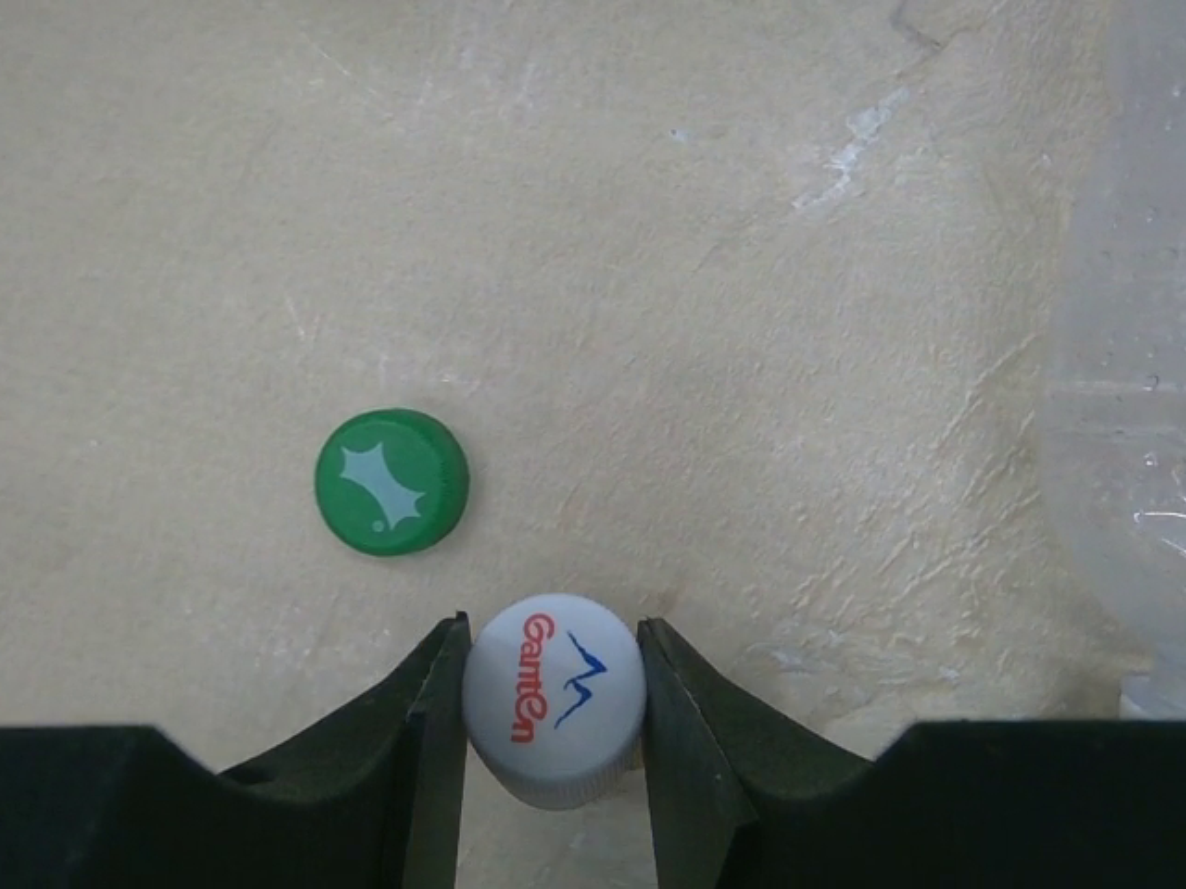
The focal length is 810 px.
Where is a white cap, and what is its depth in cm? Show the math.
Location: (555, 697)
Edge pixels: (554, 595), (554, 808)
Size in pixels = 808 - 595 = 213 px
True size: about 3.2 cm
Distance = focal length * true size / size in pixels = 810 * 3.2 / 213 = 12.2 cm
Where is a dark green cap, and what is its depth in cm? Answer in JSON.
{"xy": [393, 482], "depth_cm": 15.7}
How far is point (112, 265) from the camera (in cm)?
17.9
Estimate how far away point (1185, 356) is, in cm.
14.8
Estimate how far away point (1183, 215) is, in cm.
14.8
